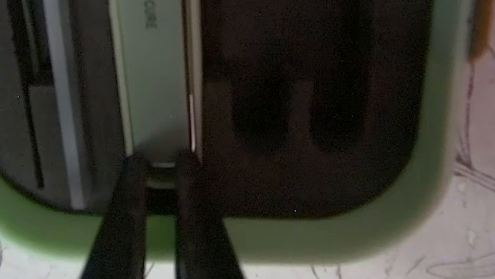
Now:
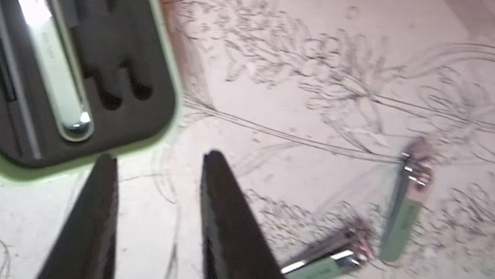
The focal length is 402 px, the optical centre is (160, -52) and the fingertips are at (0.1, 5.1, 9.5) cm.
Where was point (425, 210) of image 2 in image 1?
out of view
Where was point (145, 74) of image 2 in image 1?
[353, 98]
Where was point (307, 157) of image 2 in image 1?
out of view
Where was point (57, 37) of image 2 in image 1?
out of view
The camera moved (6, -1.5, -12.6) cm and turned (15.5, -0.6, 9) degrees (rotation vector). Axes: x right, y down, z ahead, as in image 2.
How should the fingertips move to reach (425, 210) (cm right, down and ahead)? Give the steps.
In image 1: out of view, so can't triangulate
Estimated depth ~ 20.6 cm
Right of the camera ~ 13.6 cm
Down from the camera ~ 12.5 cm
From the fingertips = (right, down, depth) - fingertips = (13.6, 12.5, 20.6) - (0.1, 5.1, 9.5) = (13.5, 7.4, 11.1) cm
Between the fingers? no
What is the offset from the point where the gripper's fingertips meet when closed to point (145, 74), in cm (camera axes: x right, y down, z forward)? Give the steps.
In image 1: (353, 98)
Lens distortion: small
Corrected for the turn = (353, 98) rotated by (-15.5, 0.6, -9) degrees = (420, 200)
Parallax in x = 420 - 145 = 275 px
Pixels from centre = 420 - 160 = 260 px
Depth = (focal length * move right - pixels from centre * move ahead) / parallax = (402 * 6 - 260 * (-12.6)) / 275 = (2412 - (-3276)) / 275 = 5688 / 275 = 20.7 cm
Right of the camera ~ -0.8 cm
Down from the camera ~ 6.0 cm
From the fingertips = (right, down, depth) - fingertips = (-0.8, 6.0, 20.7) - (0.1, 5.1, 9.5) = (-0.9, 0.9, 11.2) cm
Between the fingers? no
